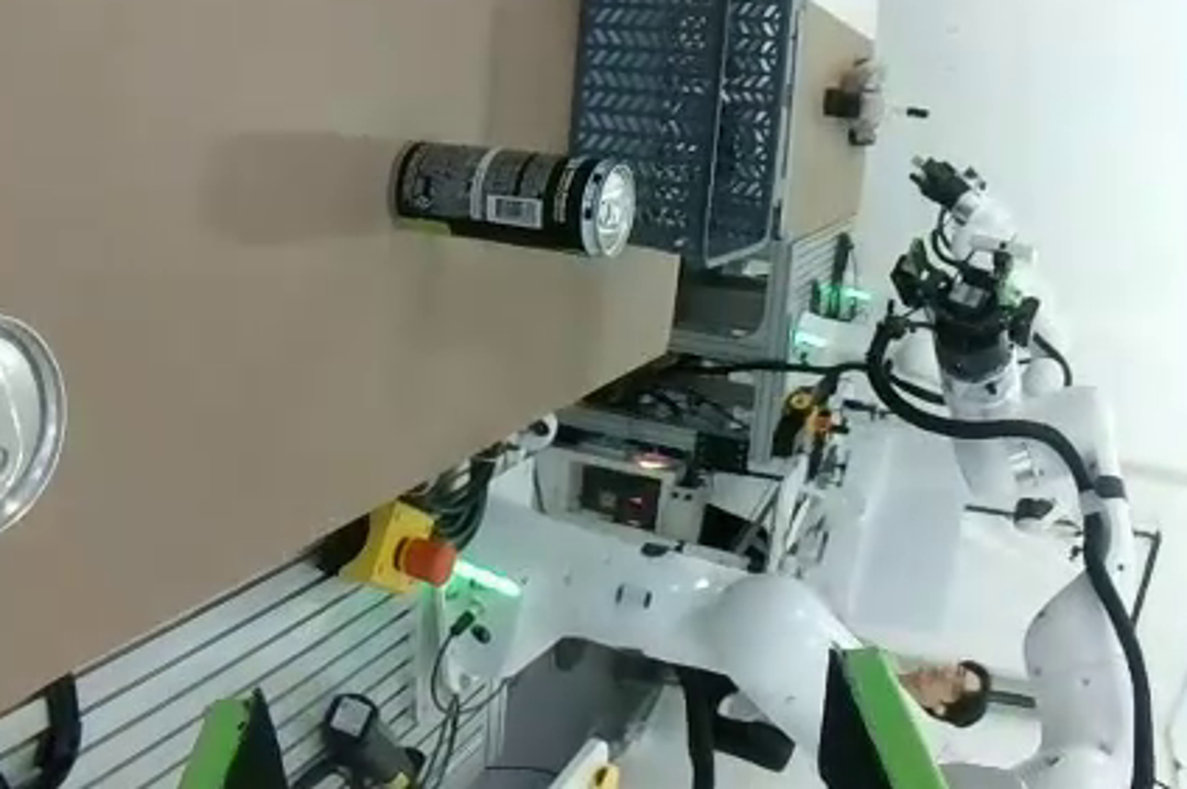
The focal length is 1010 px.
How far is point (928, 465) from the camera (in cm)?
282.4
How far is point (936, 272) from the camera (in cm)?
95.4
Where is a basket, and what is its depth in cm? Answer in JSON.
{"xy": [684, 54], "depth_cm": 74.5}
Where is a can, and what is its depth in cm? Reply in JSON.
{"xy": [558, 202], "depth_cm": 55.9}
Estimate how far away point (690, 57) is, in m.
0.744
